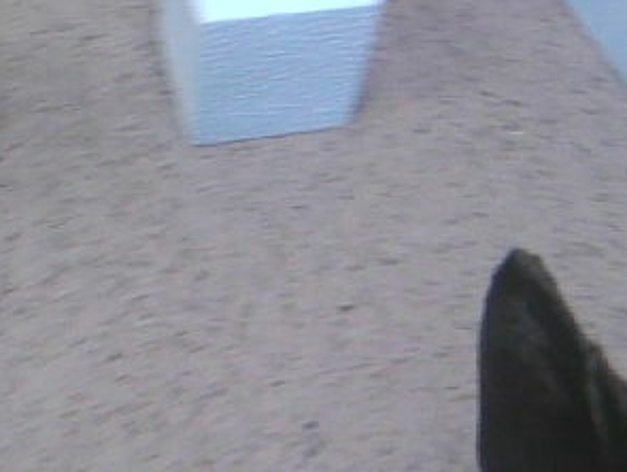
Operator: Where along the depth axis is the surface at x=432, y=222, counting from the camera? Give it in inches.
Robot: Roughly 14.0 inches from the viewpoint.
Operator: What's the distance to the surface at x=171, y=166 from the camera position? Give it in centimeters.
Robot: 35.5 centimeters or so.
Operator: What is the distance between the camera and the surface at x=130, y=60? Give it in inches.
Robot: Looks like 15.0 inches.
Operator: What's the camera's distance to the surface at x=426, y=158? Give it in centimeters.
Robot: Around 37.3 centimeters.
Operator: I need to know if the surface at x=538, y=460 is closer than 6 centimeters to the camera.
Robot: No
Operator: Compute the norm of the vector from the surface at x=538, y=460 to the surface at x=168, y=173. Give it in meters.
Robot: That's roughly 0.262 meters.
